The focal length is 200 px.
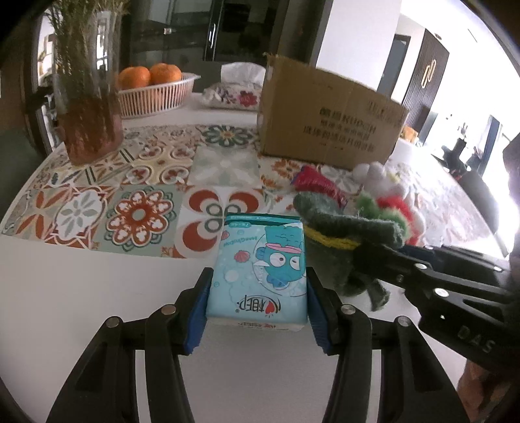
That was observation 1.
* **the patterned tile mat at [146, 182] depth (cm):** 22.0
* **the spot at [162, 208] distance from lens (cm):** 19.8
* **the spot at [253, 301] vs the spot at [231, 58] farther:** spot at [231, 58]
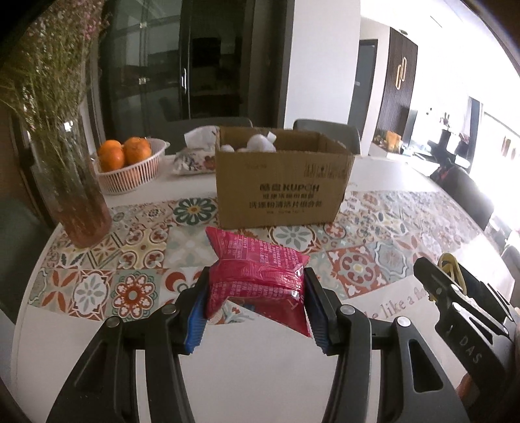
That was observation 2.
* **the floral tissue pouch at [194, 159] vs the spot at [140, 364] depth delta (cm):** 33.1
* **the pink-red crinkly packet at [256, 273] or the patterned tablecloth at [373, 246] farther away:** patterned tablecloth
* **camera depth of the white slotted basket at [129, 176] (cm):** 42.7
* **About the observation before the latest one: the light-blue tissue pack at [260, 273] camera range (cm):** 10.2
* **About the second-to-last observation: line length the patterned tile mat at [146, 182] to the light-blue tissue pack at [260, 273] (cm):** 19.8
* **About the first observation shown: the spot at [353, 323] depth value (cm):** 6.6
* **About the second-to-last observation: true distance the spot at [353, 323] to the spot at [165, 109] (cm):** 50.9
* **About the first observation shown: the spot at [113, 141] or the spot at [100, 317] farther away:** spot at [113, 141]
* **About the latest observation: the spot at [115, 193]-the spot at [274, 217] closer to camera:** spot at [274, 217]
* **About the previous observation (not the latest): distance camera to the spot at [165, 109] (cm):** 38.3
